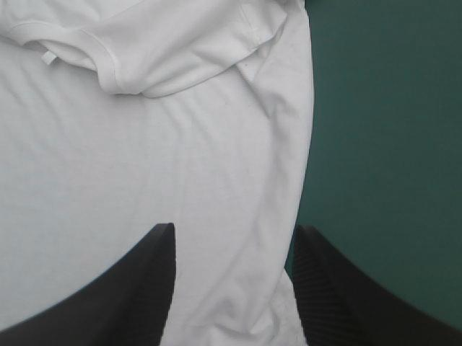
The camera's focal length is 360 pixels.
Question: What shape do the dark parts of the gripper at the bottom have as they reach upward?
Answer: Tapered, with blunt tips

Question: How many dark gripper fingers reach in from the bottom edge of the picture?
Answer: Two

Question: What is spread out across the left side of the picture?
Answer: A white cloth

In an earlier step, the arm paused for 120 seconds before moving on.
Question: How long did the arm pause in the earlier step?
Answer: The arm paused for 120 seconds.

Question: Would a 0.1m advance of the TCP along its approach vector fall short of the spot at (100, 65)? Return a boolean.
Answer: True

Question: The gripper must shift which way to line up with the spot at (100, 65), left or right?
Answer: Left.

